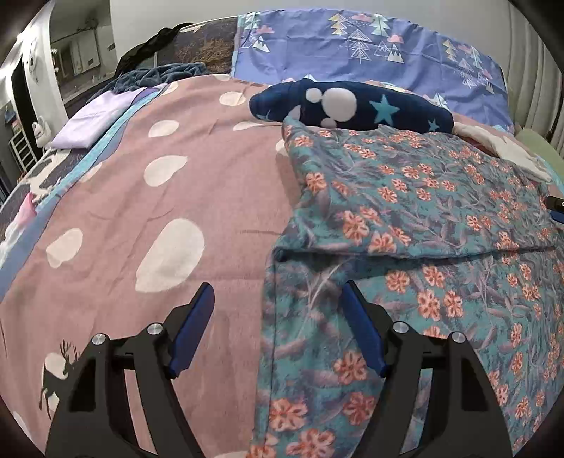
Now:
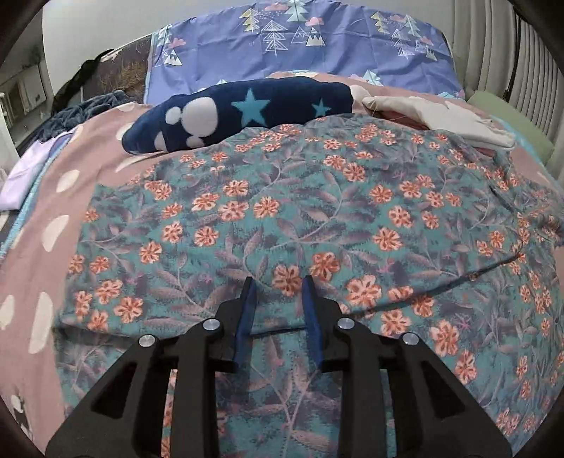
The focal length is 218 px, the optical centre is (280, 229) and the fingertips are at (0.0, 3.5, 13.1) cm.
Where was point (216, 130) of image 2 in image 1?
[351, 119]
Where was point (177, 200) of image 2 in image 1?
[386, 164]
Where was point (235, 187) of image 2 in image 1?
[426, 168]
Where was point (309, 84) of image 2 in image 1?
[427, 104]
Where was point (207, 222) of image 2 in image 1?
[420, 185]
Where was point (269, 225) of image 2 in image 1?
[454, 195]
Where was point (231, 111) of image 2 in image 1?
[366, 108]
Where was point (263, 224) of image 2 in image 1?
[451, 194]
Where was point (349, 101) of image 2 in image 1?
[451, 125]
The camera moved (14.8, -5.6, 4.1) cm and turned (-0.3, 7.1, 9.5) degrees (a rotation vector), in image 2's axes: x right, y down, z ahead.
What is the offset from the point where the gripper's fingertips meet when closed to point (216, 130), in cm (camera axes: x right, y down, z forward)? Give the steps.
In image 1: (351, 119)
Lens distortion: too large to triangulate
Depth ≈ 27.7 cm
Right of the camera ≈ -9.0 cm
Down from the camera ≈ -14.0 cm
From the fingertips = (right, down, depth) - fingertips = (-9.0, -14.0, 27.7) - (0.0, 3.5, 13.1) = (-9.0, -17.5, 14.6) cm
Would the fingertips close on that exact spot? no
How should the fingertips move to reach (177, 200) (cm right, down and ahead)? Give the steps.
In image 1: (386, 164)
Lens distortion: too large to triangulate
Depth ≈ 15.9 cm
Right of the camera ≈ -8.2 cm
Down from the camera ≈ -2.3 cm
From the fingertips = (right, down, depth) - fingertips = (-8.2, -2.3, 15.9) - (0.0, 3.5, 13.1) = (-8.2, -5.8, 2.8) cm
Would the fingertips close on that exact spot? no
